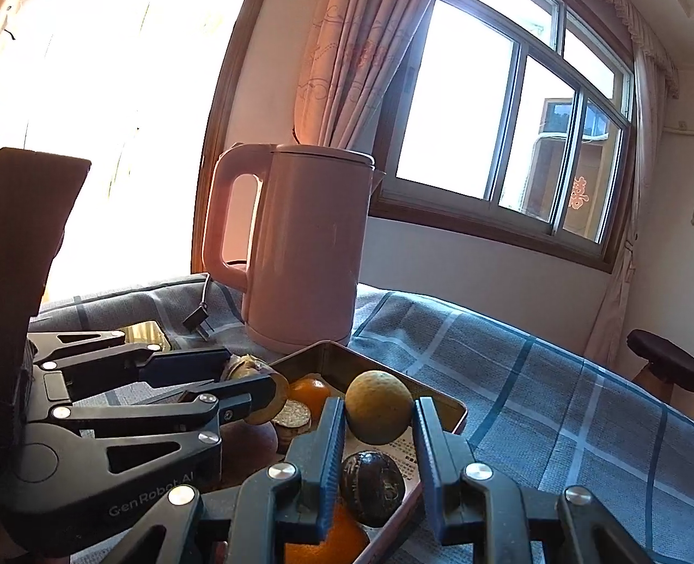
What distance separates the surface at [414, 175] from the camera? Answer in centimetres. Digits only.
125.3
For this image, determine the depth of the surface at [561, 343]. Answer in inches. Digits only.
70.4
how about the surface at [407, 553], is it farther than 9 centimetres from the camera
yes
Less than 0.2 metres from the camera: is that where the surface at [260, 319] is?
no
